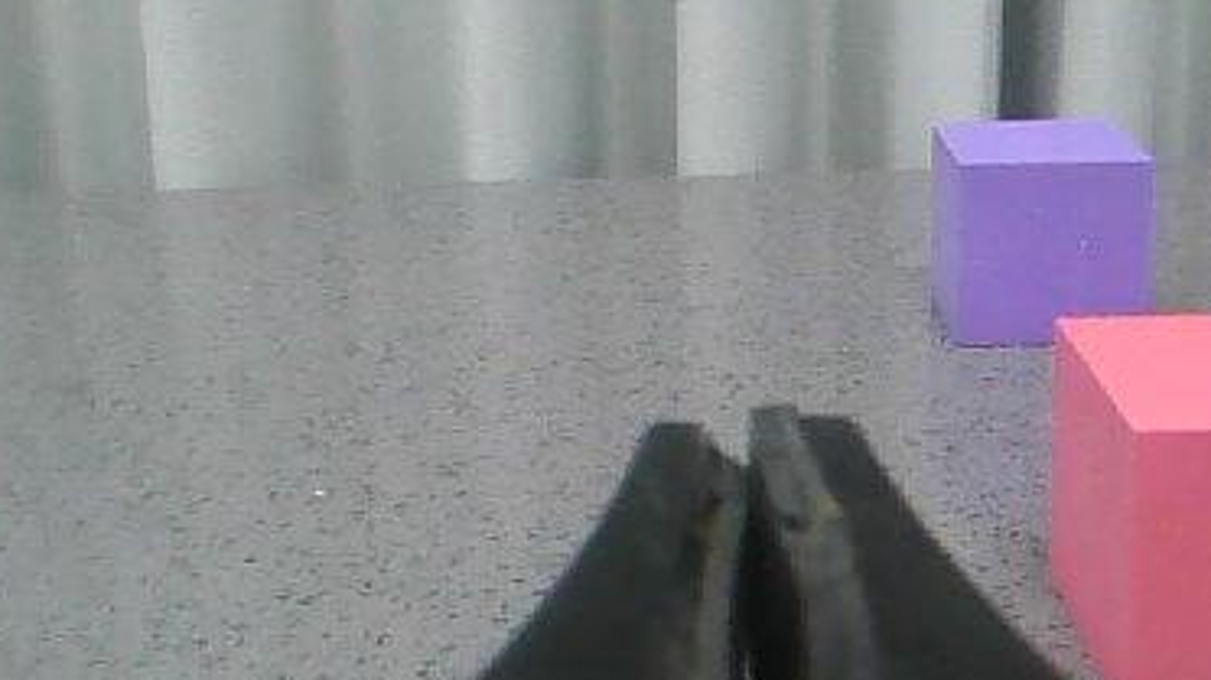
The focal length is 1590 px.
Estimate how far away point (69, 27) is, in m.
0.714
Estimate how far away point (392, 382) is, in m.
0.481
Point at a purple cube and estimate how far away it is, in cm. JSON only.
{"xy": [1040, 200], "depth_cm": 49.2}
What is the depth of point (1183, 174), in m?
0.709
